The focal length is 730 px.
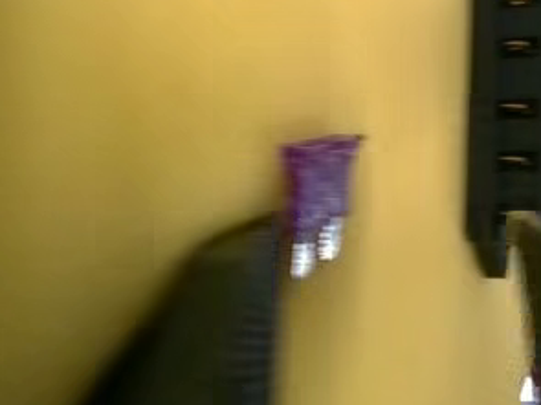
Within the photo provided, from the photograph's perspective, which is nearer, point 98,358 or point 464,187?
point 98,358

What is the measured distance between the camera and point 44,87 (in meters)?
0.07

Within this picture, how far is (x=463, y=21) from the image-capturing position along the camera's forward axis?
0.23 meters

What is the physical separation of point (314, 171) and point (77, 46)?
0.149 feet

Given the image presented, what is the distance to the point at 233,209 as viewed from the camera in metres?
0.10

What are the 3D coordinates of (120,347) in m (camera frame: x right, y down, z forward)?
(-0.015, 0.015, 0.076)

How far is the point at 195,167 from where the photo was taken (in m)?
0.09

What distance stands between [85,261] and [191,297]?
1.1cm

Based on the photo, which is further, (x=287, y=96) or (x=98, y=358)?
(x=287, y=96)

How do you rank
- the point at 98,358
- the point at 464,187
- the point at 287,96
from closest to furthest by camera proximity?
the point at 98,358 → the point at 287,96 → the point at 464,187

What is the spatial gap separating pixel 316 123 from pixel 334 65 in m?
0.01

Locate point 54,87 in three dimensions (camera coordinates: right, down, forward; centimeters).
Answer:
(-2.0, -1.1, 7.0)

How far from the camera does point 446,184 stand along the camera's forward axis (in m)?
0.21

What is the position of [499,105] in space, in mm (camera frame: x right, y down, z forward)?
(71, -30, 218)

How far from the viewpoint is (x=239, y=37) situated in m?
0.10

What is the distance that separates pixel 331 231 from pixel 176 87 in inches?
1.61

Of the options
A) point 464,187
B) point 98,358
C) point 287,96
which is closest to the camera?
point 98,358

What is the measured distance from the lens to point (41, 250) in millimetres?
68

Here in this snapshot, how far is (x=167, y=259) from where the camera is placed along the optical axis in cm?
8.3

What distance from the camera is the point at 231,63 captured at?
9.5cm

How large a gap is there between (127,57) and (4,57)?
0.01 meters

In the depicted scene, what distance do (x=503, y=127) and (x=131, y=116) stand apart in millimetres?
163
